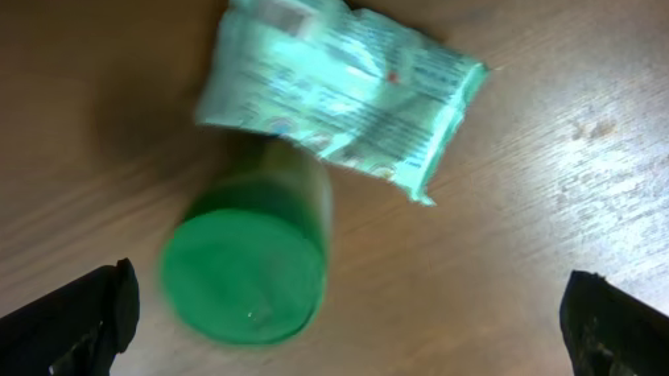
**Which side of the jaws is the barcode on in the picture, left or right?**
left

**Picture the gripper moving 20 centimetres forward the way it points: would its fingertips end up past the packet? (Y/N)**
Y

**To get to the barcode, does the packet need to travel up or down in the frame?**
up

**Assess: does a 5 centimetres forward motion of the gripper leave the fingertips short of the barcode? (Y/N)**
Y

